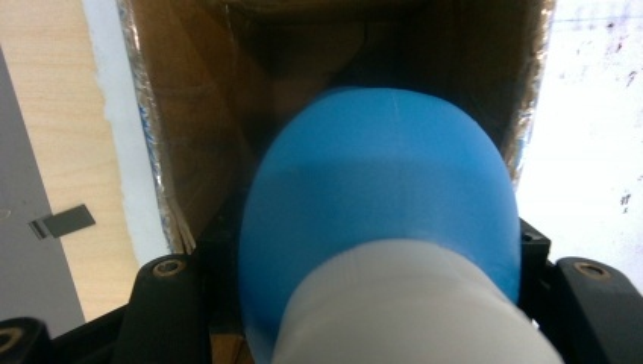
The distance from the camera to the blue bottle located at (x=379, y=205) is 7 centimetres.
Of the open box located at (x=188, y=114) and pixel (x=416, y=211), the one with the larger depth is the open box located at (x=188, y=114).
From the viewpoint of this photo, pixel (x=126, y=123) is 26 centimetres away.
